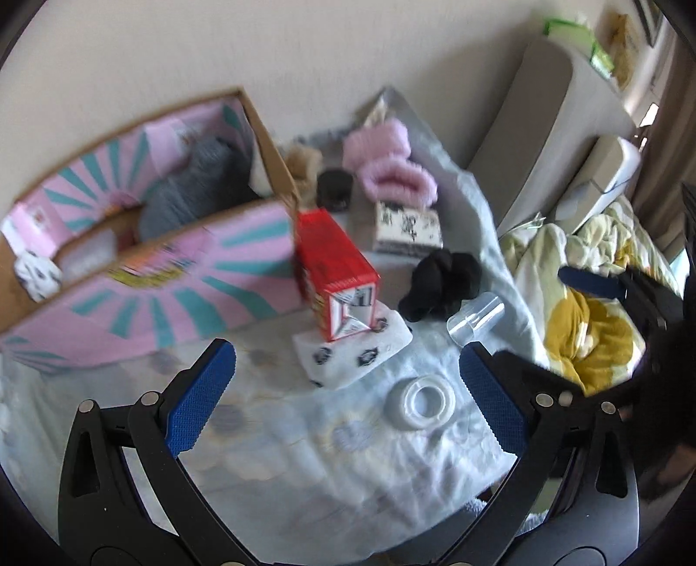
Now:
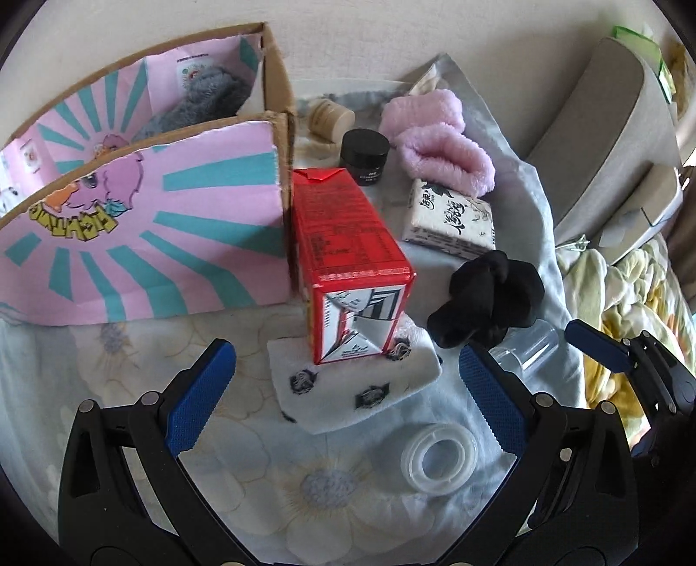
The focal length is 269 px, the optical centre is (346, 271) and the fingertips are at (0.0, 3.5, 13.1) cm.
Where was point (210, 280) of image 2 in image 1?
[243, 302]
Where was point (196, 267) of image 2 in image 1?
[236, 295]
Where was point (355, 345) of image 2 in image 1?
[352, 325]
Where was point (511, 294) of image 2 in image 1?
[455, 277]
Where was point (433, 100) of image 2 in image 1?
[383, 132]
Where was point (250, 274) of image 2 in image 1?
[272, 293]
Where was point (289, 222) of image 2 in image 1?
[297, 256]
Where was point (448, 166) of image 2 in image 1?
[399, 188]
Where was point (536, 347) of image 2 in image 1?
[482, 312]
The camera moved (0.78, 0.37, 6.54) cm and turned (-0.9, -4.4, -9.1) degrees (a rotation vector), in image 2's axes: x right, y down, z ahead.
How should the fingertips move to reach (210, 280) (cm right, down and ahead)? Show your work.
Same point in image 1: (243, 302)
Lens distortion: too large to triangulate
Depth by eye ≈ 12.2 cm
Right of the camera ≈ -6.8 cm
Down from the camera ≈ 0.4 cm
From the fingertips = (right, down, depth) - fingertips = (-6.8, 0.4, 12.2) - (0.0, 3.5, 13.1) = (-6.8, -3.1, -0.9) cm
Between the fingers? no
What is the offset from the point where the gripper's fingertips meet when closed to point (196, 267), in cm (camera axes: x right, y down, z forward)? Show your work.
Same point in image 1: (236, 295)
Lens distortion: too large to triangulate
Depth by eye ≈ 11.3 cm
Right of the camera ≈ -7.1 cm
Down from the camera ≈ -0.2 cm
From the fingertips = (right, down, depth) - fingertips = (-7.1, -0.2, 11.3) - (0.0, 3.5, 13.1) = (-7.1, -3.7, -1.8) cm
Between the fingers? no
